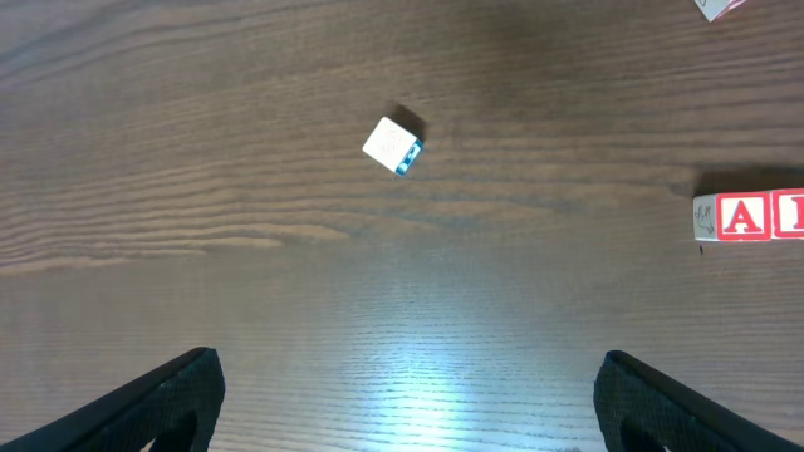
- Determine how far the end effector tips are from the block at 392,146. Tell me briefly.
- Close to 8.7 inches.
